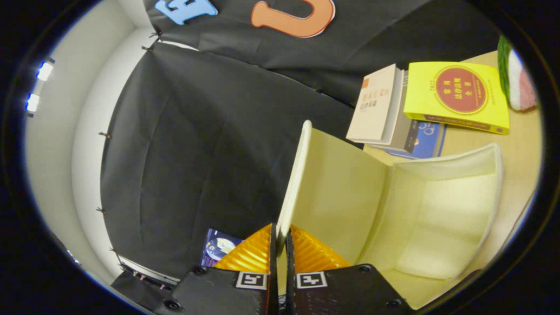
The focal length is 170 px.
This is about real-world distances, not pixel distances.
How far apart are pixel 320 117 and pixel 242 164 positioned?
0.472m

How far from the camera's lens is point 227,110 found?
2.646 feet

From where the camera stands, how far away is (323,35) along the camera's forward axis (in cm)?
46.3

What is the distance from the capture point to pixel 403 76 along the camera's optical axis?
338mm

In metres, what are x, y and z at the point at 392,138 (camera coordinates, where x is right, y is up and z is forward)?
(0.271, 0.050, 0.356)

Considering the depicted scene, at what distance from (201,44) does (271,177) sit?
3.254ft

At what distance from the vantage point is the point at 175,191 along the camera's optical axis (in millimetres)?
784

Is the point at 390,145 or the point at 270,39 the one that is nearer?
the point at 390,145

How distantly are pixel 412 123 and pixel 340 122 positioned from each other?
53.0 cm

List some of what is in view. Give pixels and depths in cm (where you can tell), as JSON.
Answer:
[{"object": "box", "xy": [421, 210]}, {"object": "white book", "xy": [375, 105], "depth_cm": 42.7}, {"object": "yellow book", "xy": [456, 97]}, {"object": "tan table", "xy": [521, 140]}]

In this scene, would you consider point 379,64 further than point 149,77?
No

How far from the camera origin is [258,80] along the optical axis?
0.804 meters

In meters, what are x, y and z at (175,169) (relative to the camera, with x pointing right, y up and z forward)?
(-0.538, -0.078, 0.784)

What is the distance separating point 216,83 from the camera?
31.12 inches

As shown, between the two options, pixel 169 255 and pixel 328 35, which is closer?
pixel 328 35

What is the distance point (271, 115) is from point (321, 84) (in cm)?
31.8

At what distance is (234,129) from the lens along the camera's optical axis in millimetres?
817

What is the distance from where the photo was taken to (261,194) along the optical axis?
0.853 metres
